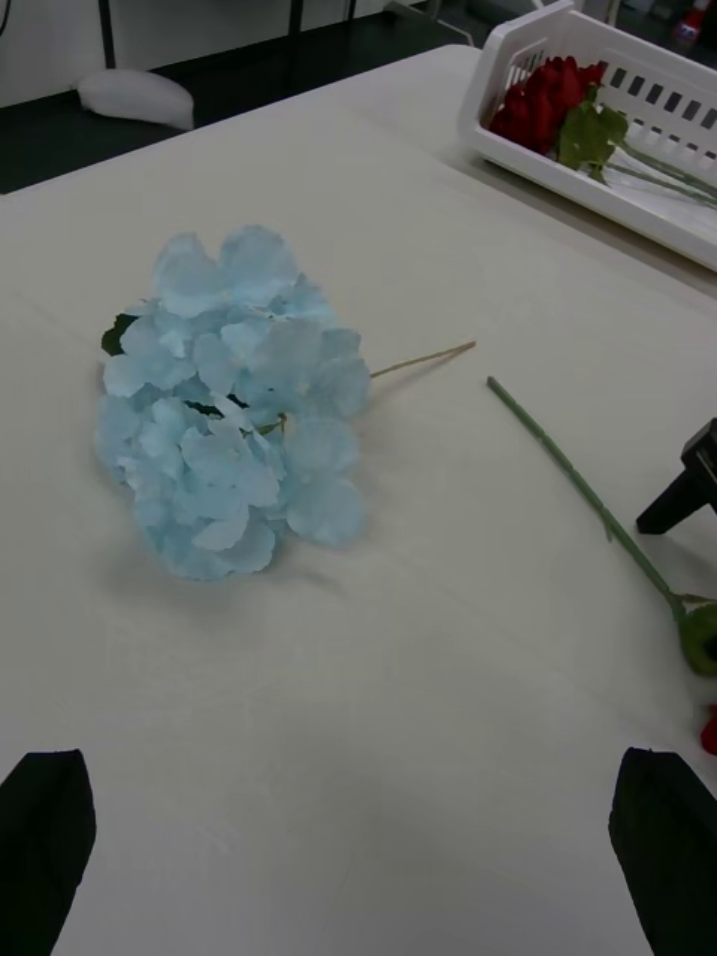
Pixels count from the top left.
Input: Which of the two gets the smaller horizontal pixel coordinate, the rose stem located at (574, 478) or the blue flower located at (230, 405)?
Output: the blue flower
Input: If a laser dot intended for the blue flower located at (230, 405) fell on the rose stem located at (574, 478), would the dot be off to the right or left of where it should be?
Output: right
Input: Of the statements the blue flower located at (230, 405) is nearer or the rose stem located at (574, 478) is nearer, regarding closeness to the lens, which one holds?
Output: the blue flower is nearer
